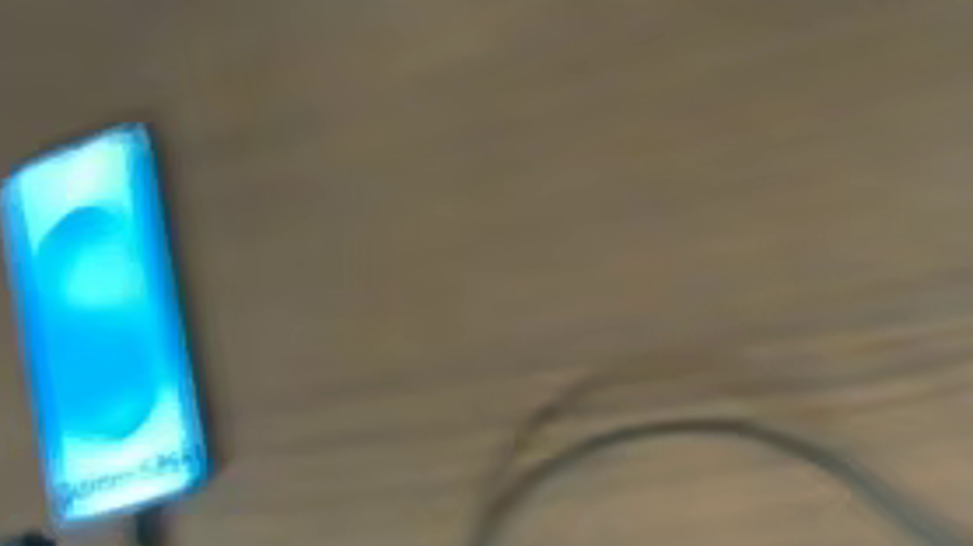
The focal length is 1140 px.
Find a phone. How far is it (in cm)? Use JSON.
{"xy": [78, 197], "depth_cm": 49.6}
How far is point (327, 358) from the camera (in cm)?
46.3
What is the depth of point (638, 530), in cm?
41.8
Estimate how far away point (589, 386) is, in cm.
43.0
